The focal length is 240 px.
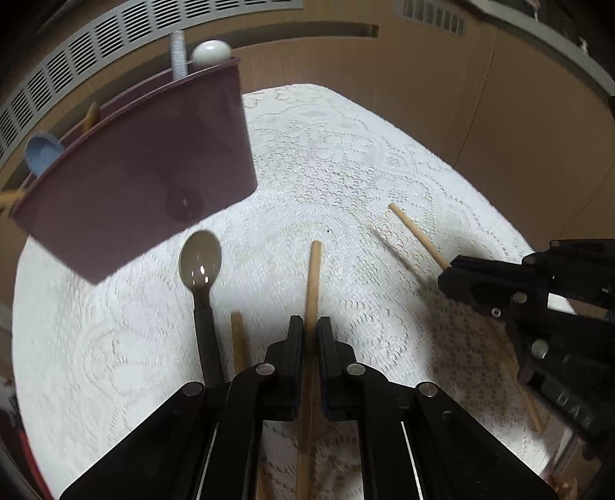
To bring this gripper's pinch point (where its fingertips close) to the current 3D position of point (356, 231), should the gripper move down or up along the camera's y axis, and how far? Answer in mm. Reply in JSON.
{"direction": "up", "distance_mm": 54}

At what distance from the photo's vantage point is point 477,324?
0.121 meters

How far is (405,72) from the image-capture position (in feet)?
1.155

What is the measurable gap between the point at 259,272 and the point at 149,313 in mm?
82

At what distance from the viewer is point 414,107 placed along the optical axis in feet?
1.486

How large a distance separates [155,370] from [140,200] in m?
0.107

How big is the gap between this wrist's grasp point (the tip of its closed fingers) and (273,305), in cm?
2.1

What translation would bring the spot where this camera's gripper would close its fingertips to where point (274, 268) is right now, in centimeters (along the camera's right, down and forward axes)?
(-2.1, -3.0, 1.4)

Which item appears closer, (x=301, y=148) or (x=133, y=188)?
(x=133, y=188)

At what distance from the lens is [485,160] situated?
1.803 ft

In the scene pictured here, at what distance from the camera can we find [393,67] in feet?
1.094

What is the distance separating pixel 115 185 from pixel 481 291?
0.205 meters

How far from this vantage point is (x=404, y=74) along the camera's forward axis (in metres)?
0.357

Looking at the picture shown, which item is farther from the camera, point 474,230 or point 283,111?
point 283,111

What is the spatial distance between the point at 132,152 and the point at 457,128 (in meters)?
0.846

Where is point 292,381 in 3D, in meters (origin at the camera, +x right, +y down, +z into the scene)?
(-0.006, 0.043, 0.075)

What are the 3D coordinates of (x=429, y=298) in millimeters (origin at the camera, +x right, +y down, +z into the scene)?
(75, 24, 132)

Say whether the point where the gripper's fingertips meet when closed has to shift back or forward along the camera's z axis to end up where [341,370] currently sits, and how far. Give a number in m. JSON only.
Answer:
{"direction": "back", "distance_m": 0.049}

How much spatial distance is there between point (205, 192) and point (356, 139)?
15.5 cm

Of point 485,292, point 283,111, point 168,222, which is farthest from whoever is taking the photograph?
point 283,111

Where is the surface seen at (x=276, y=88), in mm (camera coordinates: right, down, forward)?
(-47, -254, 280)

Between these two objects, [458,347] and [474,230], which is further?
[474,230]

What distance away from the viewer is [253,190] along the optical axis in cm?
17.8

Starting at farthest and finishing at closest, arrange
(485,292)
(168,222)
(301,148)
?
(301,148) > (168,222) > (485,292)

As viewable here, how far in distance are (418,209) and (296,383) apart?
15.1cm

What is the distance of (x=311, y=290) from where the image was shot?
0.136 m

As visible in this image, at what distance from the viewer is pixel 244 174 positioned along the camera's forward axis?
159 millimetres
